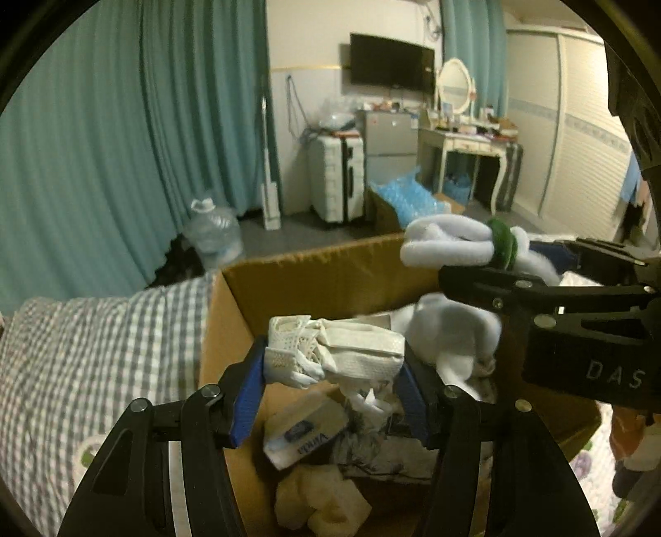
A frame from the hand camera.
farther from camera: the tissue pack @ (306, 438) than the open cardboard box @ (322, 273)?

No.

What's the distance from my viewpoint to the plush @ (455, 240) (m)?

~0.098 m.

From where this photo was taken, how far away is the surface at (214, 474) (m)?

~0.042 m.

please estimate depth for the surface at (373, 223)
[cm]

~164.1 cm.

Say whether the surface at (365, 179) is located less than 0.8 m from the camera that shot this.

No.

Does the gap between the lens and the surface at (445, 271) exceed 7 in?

No.

